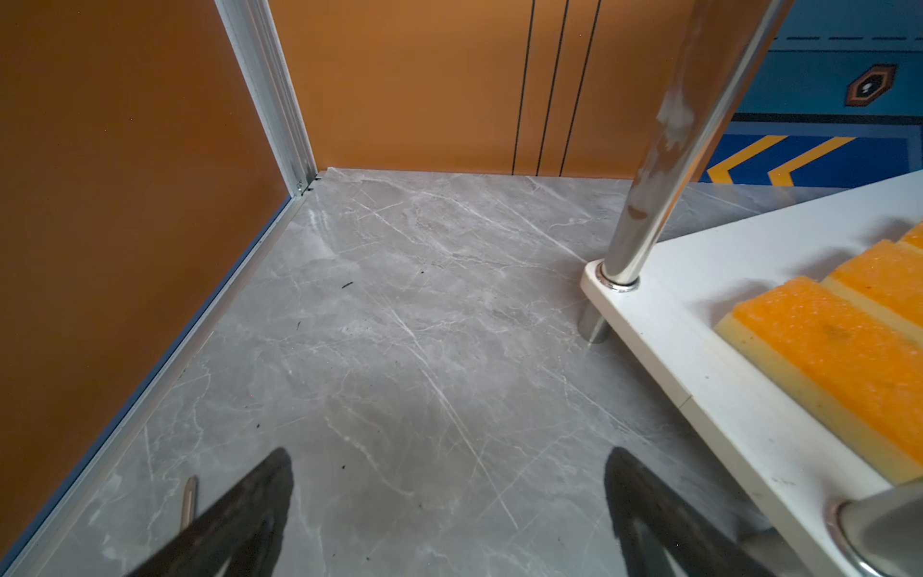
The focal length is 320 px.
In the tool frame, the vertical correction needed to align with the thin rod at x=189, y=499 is 5 inches down.
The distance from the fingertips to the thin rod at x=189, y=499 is 8 inches.
